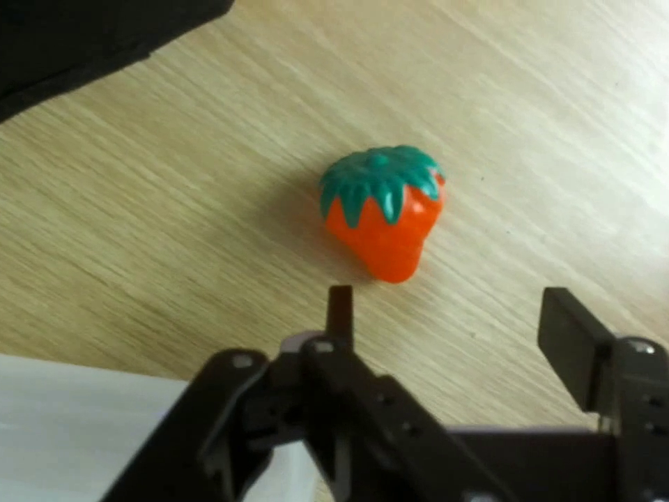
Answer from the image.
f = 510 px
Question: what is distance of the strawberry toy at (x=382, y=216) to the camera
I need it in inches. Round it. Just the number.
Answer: 7

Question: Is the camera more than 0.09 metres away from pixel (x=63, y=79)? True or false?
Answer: True.

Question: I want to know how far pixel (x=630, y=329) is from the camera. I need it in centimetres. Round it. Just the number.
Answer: 22

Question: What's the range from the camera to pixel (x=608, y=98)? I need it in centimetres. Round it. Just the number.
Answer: 22

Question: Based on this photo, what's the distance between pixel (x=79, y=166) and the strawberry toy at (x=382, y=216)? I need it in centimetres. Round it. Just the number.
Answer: 11

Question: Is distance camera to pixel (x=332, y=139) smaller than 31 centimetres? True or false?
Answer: True.

